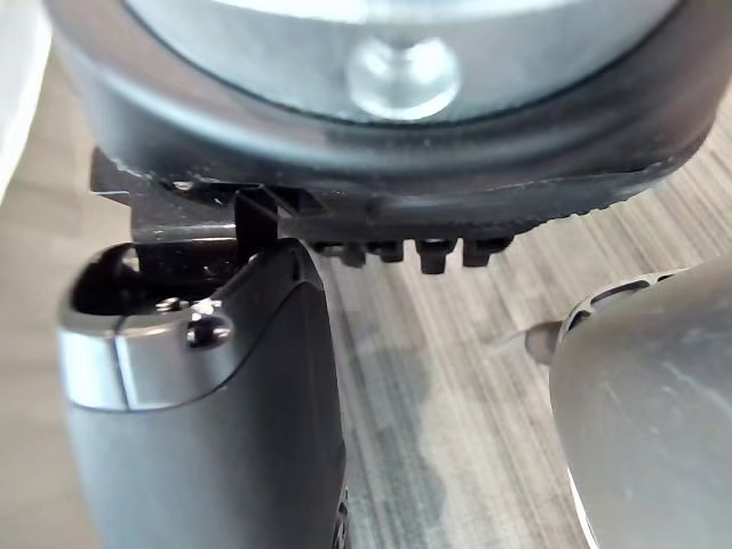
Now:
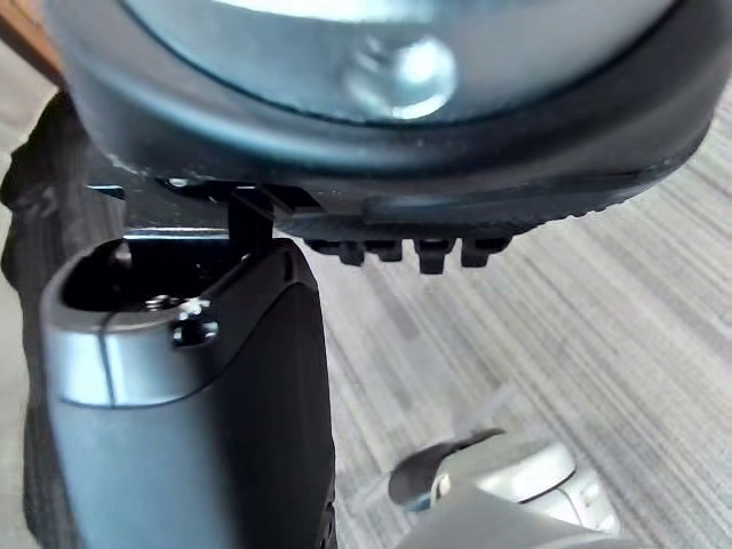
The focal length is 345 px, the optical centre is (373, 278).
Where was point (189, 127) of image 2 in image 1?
moved
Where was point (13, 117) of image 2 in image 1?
out of view
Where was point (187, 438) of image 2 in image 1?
moved
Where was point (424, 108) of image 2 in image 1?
moved
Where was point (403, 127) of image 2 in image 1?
moved
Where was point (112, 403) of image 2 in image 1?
moved
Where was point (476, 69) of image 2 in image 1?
moved
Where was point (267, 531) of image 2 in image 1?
on the gripper
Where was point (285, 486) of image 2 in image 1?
on the gripper
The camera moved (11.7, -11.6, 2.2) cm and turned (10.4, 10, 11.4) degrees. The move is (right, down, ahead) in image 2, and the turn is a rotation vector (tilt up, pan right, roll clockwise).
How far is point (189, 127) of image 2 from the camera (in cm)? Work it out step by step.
In image 1: it moved, so can't triangulate
Depth by eye ≈ 4.8 cm
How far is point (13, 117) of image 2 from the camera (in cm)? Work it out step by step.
In image 1: out of view, so can't triangulate
Depth by eye ≈ 99.3 cm
